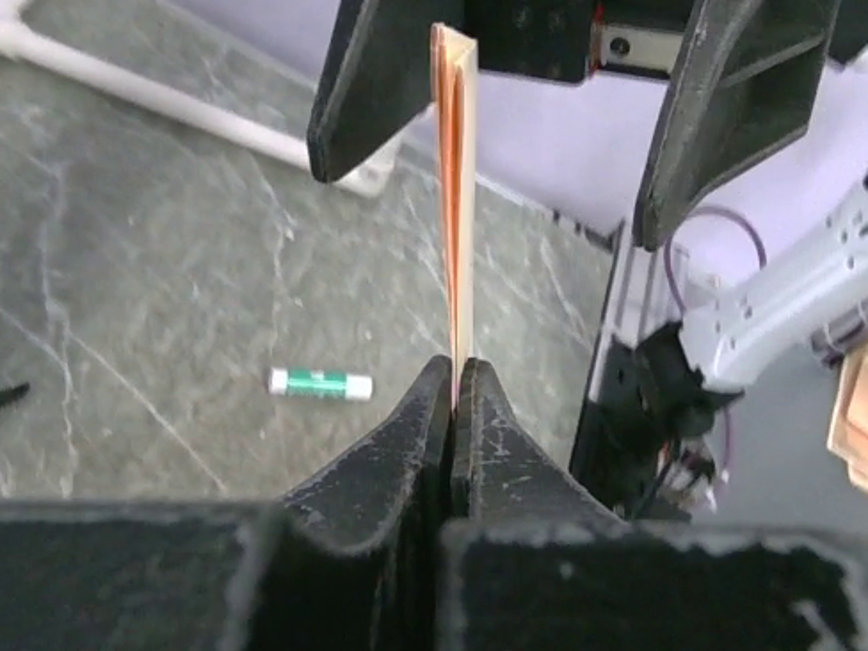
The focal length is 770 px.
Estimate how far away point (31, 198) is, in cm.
62.0
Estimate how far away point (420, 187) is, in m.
0.82
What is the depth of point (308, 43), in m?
0.86
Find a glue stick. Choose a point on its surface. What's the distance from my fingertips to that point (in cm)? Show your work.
Where the fingertips would meet: at (462, 372), depth ≈ 14.9 cm
Glue stick: at (294, 383), depth ≈ 61.5 cm
Ahead = object depth - fingertip depth = 61.5 - 14.9 = 46.6 cm
Right of the fingertips ≈ -15.4 cm
Down from the fingertips ≈ 6.3 cm
Straight-line distance = √(ahead² + right² + down²) = √(46.6² + (-15.4)² + 6.3²) = 49.5 cm
